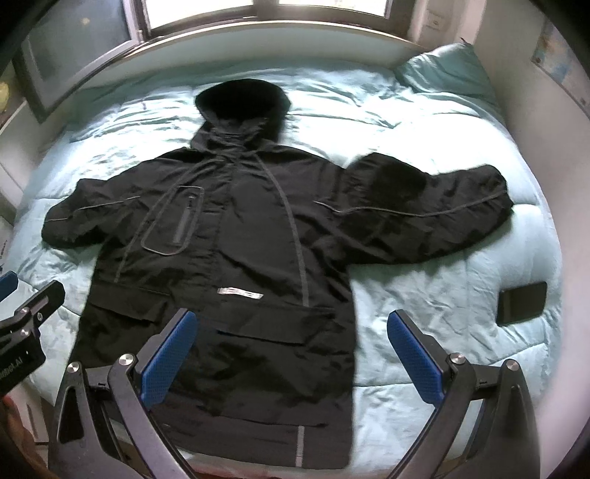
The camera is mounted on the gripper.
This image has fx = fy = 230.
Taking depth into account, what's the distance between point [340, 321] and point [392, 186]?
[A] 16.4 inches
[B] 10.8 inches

[B]

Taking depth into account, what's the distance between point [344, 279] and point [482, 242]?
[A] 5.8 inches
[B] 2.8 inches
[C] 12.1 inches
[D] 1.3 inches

[C]

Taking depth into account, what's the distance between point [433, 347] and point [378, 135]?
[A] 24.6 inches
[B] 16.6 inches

[A]

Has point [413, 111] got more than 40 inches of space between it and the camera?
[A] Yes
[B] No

[B]

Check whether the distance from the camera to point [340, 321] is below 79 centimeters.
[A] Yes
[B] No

[A]

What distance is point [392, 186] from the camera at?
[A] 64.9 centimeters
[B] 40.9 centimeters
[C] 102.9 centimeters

[B]

